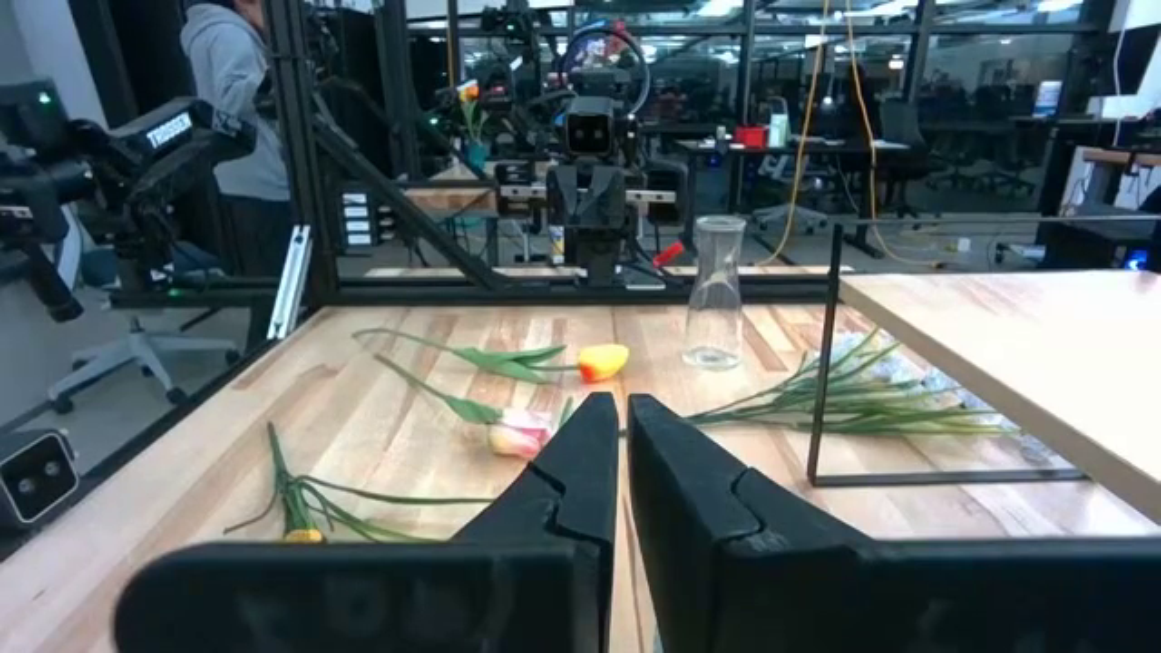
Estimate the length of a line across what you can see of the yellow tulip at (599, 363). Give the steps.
Physical size ≈ 4.6 cm
Opposite edges: (577, 363), (624, 363)
Apparent size = 624 - 577 = 47 px
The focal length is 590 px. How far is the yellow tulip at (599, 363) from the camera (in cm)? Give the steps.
Distance from the camera = focal length * physical size / apparent size = 590 * 4.6 / 47 = 57.7 cm
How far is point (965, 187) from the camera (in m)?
3.873
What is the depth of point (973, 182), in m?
3.860
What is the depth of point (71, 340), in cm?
276.4
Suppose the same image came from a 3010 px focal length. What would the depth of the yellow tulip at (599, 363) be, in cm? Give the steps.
Distance from the camera = focal length * physical size / apparent size = 3010 * 4.6 / 47 = 294.6 cm
